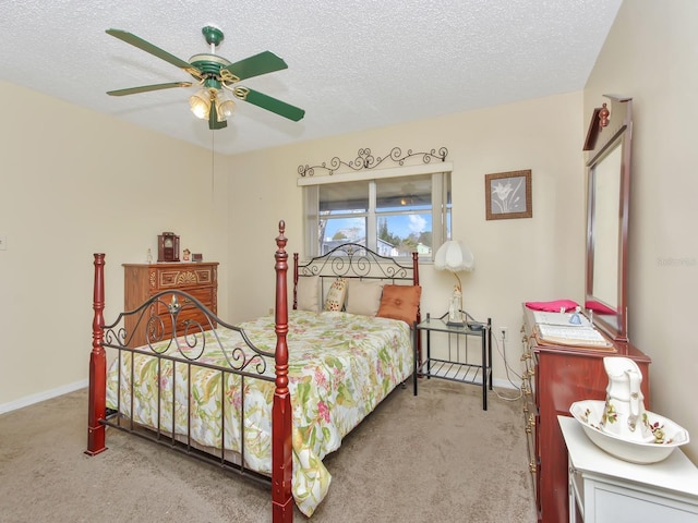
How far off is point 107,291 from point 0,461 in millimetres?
1720

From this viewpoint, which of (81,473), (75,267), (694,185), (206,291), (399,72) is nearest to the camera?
(694,185)

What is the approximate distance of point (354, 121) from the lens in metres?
3.70

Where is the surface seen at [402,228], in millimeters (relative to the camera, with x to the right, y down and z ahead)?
(585, -361, 3855)

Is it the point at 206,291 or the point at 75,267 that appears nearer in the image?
the point at 75,267

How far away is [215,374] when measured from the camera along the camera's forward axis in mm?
1937

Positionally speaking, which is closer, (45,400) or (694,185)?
(694,185)

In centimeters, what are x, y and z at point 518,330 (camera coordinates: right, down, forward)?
(156, 64, 327)

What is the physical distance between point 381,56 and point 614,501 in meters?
2.64

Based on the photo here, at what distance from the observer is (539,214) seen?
3158 mm

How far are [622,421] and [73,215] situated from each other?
13.6ft

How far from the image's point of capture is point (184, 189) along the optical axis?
14.3 feet

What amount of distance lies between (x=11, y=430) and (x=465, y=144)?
432cm

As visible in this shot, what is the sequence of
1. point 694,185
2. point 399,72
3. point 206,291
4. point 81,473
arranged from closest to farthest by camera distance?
1. point 694,185
2. point 81,473
3. point 399,72
4. point 206,291

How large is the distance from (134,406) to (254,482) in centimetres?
98

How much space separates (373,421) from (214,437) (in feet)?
3.94

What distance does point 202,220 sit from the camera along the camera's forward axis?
459 cm

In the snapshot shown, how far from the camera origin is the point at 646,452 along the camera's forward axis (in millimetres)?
1044

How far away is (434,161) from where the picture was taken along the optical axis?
360 centimetres

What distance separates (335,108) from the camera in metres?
3.37

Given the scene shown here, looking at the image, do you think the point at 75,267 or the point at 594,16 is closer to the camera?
the point at 594,16

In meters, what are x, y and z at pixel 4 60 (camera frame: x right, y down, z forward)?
(-2.46, -1.44, 2.54)

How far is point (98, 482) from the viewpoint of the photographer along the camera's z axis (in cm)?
191
